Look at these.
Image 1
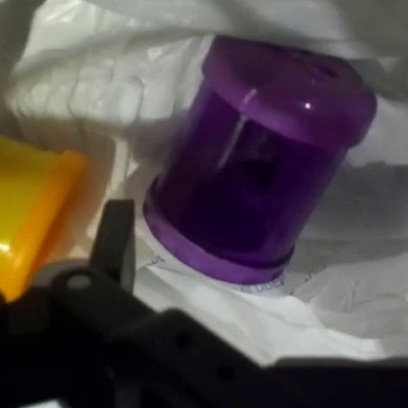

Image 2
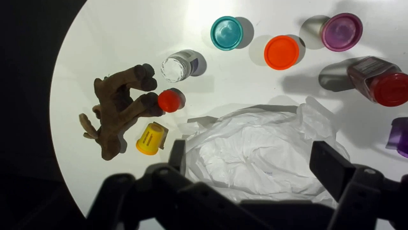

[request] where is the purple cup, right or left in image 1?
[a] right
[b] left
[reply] a
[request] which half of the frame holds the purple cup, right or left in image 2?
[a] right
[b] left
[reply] a
